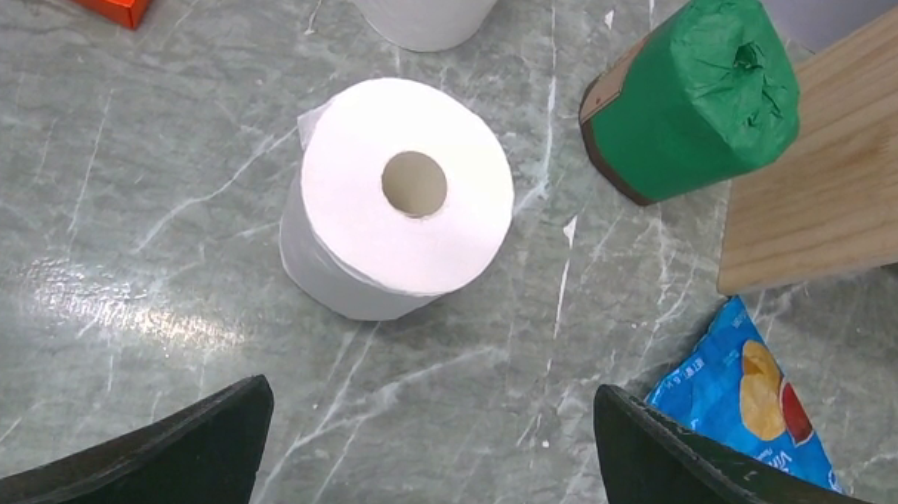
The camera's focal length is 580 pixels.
Ignoring left-right and up-down, how far ahead of the fingers along the gripper's pointing direction is the white roll at <400, 204>, in cm? Answer in JSON. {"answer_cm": 15.9}
Ignoring left-right and up-down, how far ahead of the fingers along the gripper's pointing direction is the chip bag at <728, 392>, in cm? Answer in JSON. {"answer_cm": 15.4}
Ignoring left-right and up-down, how far ahead of the fingers along the gripper's pointing direction is the green-wrapped paper towel roll at <696, 108>, in cm? Answer in JSON. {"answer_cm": 25.6}
Left of the end effector or right of it, where's the white roll at <400, 204>? Answer in JSON. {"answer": "left"}
What side-to-side motion aligns the claw with the green-wrapped paper towel roll at <696, 108>, in cm? Answer in JSON. Count right as positive. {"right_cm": 15.5}
